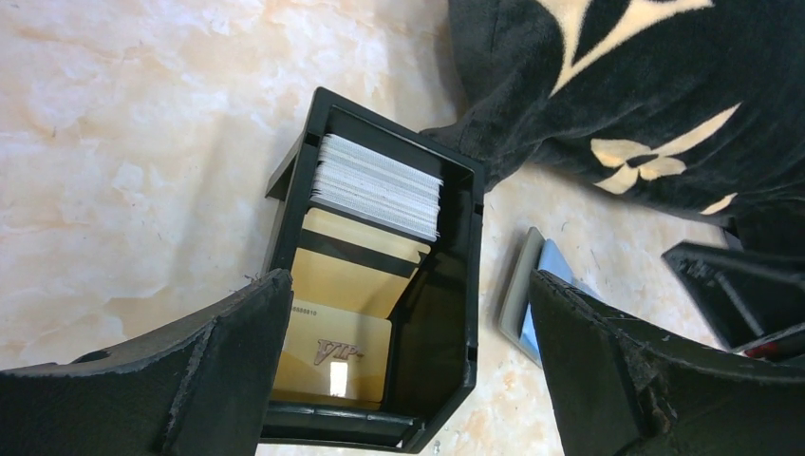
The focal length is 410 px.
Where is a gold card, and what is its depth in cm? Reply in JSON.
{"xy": [333, 356], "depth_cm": 26.1}
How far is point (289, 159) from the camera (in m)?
0.23
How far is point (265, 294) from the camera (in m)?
0.12
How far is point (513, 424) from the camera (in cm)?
32.4
